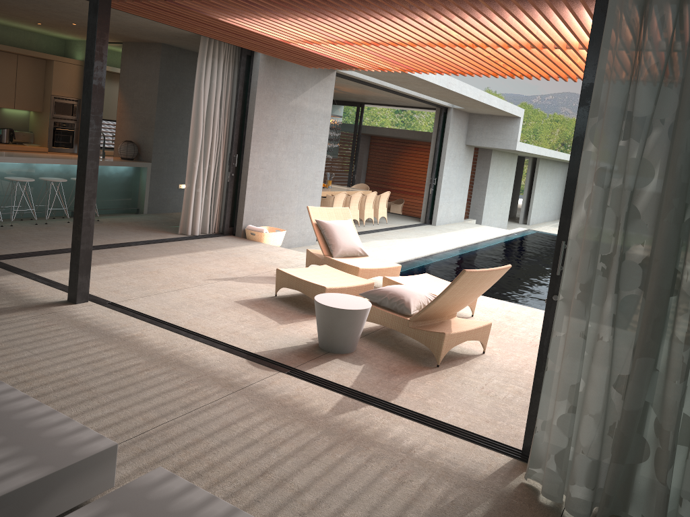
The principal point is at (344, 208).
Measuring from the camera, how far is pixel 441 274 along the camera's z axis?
9920mm

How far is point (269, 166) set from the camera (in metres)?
9.69

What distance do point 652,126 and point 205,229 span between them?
7.35 metres

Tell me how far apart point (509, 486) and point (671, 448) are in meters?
0.83

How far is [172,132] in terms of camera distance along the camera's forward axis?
10633mm

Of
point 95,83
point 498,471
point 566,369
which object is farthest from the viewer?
point 95,83

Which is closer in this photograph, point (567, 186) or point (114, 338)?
point (567, 186)

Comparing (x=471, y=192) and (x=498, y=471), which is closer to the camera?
(x=498, y=471)

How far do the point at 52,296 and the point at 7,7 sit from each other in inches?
203

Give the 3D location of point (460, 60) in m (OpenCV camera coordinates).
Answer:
(1.36, -1.74, 6.99)

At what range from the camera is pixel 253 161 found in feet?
30.6

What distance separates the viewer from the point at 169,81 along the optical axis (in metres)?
10.4

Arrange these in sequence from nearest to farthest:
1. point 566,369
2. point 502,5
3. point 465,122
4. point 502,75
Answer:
1. point 566,369
2. point 502,5
3. point 502,75
4. point 465,122

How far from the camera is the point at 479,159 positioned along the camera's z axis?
20085mm

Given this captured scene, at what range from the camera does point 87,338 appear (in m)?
4.39

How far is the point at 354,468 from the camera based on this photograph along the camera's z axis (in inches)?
121

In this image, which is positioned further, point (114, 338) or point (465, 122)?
point (465, 122)

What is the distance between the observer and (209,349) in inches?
176

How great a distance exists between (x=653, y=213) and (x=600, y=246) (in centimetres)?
28

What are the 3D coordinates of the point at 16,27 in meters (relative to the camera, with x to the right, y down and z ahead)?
(-5.80, -3.19, 10.51)

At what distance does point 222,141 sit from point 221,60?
3.97 feet

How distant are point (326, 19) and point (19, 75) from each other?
7.41 metres

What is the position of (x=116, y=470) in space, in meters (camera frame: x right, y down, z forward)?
(-1.08, 1.24, 2.81)
